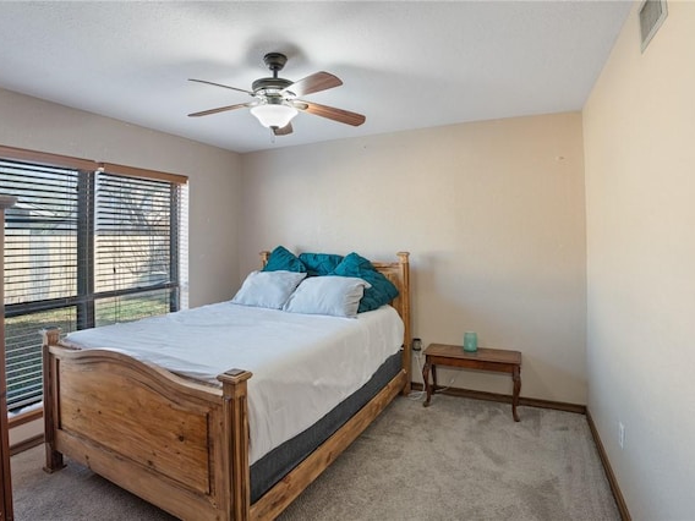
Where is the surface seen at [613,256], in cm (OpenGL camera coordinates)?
(149, 2, -224)

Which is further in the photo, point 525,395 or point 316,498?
point 525,395

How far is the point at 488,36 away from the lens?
6.49 feet

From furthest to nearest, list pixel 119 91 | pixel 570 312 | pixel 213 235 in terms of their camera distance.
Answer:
pixel 213 235
pixel 570 312
pixel 119 91

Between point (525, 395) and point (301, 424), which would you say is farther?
point (525, 395)

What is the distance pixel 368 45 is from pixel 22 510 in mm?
2975

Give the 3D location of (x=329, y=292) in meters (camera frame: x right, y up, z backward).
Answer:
(-0.15, -0.26, -3.14)

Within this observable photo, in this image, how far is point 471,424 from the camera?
2.95 m

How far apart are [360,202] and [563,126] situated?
1.82 m

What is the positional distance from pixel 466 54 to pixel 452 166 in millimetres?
1410

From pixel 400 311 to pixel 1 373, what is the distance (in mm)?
2783

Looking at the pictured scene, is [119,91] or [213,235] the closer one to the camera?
[119,91]

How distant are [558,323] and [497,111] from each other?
1771 millimetres

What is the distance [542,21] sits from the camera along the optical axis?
1.86 metres

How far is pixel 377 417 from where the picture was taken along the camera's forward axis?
3.06m

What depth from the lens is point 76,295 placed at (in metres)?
3.01

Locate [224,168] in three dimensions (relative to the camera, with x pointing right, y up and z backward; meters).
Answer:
(-1.38, 1.03, -4.33)

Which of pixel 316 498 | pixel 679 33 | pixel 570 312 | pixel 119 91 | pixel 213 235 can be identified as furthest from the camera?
pixel 213 235

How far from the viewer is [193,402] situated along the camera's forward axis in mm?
1621

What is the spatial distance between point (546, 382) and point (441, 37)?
8.97ft

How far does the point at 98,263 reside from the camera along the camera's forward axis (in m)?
3.17

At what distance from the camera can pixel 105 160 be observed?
3.14 m

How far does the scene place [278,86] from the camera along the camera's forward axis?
2.12m
